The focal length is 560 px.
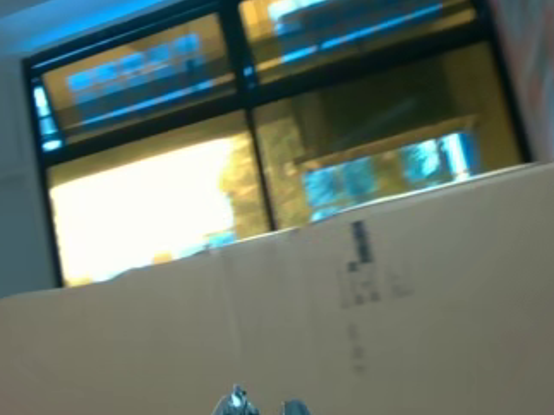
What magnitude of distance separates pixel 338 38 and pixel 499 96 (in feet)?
2.80

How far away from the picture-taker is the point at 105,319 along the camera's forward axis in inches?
38.05

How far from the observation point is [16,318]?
1.01 meters

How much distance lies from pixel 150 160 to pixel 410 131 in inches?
55.84

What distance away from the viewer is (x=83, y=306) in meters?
0.98

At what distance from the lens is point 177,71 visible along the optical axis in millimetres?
3110

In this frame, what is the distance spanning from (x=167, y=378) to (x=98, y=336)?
0.483ft

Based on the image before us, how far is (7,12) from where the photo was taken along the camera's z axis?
281.4cm

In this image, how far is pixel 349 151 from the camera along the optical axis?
9.390ft

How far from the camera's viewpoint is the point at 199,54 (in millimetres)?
3081

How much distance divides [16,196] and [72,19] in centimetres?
102.9

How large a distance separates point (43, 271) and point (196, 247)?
86.9cm

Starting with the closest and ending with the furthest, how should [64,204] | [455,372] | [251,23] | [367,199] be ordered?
[455,372]
[367,199]
[251,23]
[64,204]

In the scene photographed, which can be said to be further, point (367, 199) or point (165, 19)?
point (165, 19)

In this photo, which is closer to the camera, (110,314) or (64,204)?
(110,314)

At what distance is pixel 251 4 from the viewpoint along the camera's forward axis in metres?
3.03

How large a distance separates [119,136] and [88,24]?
624 millimetres

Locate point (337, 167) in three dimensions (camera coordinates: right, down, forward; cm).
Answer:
(30.7, -20.5, 287.2)

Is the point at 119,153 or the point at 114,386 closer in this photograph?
the point at 114,386

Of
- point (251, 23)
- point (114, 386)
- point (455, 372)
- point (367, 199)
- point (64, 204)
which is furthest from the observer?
point (64, 204)

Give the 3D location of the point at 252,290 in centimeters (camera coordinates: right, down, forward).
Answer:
(-3.9, 13.5, 90.3)

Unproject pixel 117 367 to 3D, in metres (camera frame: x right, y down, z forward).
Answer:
(-0.276, 0.277, 0.952)

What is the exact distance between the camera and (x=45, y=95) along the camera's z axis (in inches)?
129.95
